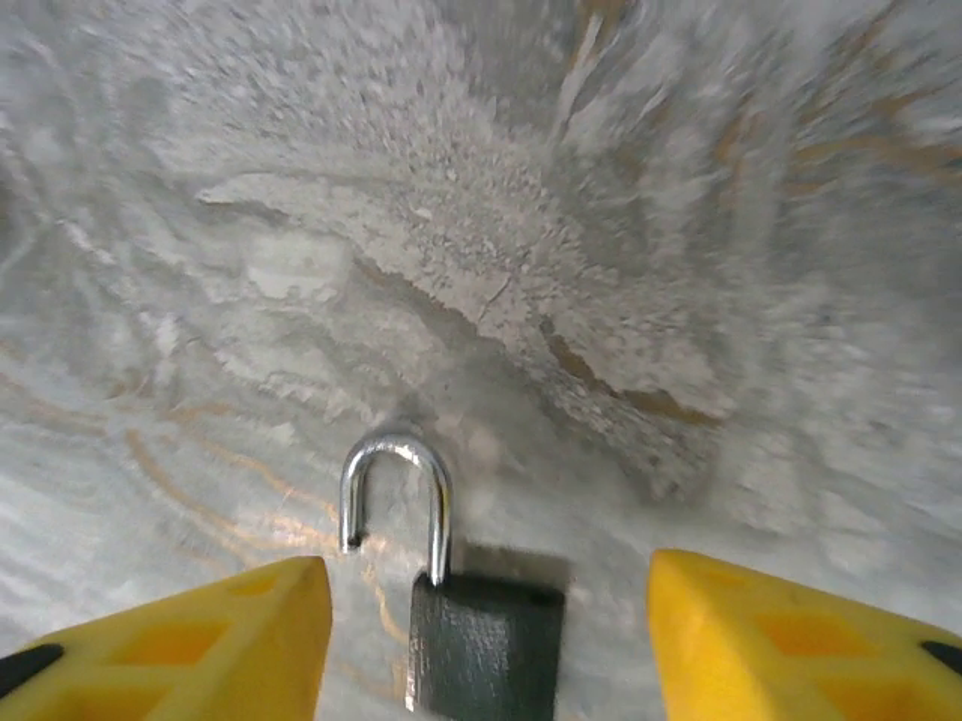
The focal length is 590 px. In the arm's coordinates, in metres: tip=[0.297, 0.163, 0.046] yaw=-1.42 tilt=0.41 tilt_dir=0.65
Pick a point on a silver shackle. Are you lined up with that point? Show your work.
Silver shackle: pixel (415, 451)
Going straight down, the gripper lands at: (519, 516)
Error right in the picture: about -0.022 m
Error up in the picture: about 0.013 m
Picture right, in the arm's axes = (cos(yaw), sin(yaw)) = (cos(-1.42), sin(-1.42)) = (0.150, -0.989)
Picture up, in the arm's axes = (-sin(yaw), cos(yaw)) = (0.989, 0.150)
Move = error right * picture right + error up * picture up = -0.022 * (0.150, -0.989) + 0.013 * (0.989, 0.150) = (0.010, 0.024) m
Goal = tip + move = (0.297, 0.163) + (0.010, 0.024) = (0.307, 0.187) m
Length of the move = sqrt(0.010^2 + 0.024^2) = 0.026 m
Lined up (within 0.02 m)? 0.026 >= 0.02, so no
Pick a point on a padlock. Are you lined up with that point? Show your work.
Padlock: pixel (486, 634)
Going straight down, the gripper lands at: (519, 516)
Error right in the picture: about -0.005 m
Error up in the picture: about -0.022 m
Picture right, in the arm's axes = (cos(yaw), sin(yaw)) = (cos(-1.42), sin(-1.42)) = (0.150, -0.989)
Picture up, in the arm's axes = (-sin(yaw), cos(yaw)) = (0.989, 0.150)
Move = error right * picture right + error up * picture up = -0.005 * (0.150, -0.989) + (-0.022) * (0.989, 0.150) = (-0.023, 0.002) m
Goal = tip + move = (0.297, 0.163) + (-0.023, 0.002) = (0.274, 0.165) m
Length of the move = sqrt((-0.023)^2 + 0.002^2) = 0.023 m
Lined up (within 0.02 m)? 0.023 >= 0.02, so no
